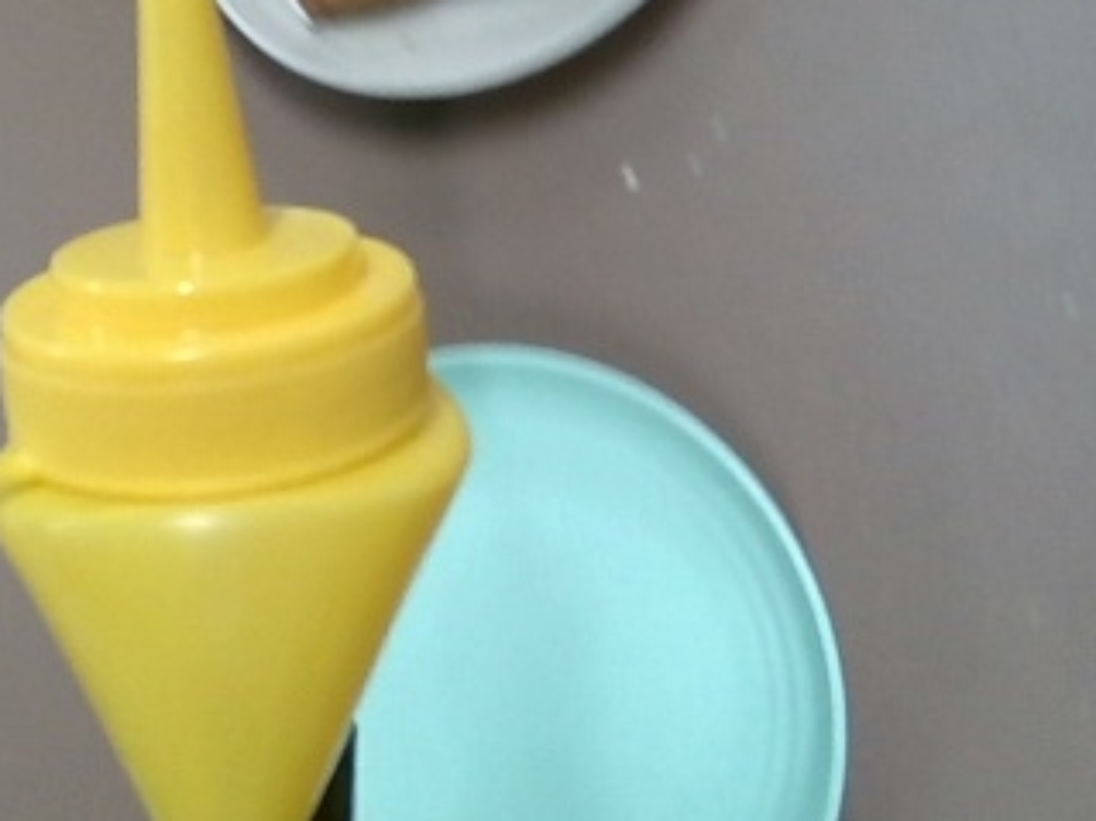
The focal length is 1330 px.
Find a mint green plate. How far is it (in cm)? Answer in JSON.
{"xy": [606, 702], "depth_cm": 37.6}
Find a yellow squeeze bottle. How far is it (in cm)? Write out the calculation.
Pixel: (231, 424)
Edges: (26, 470), (408, 583)
Span in pixels = sqrt((408 - 26)^2 + (583 - 470)^2) = 398 px
Real span: about 3.4 cm
Distance from the camera = focal length * real span / span in pixels = 1330 * 3.4 / 398 = 11.4 cm
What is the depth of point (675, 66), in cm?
40.7
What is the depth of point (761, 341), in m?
0.382
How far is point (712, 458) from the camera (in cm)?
35.6
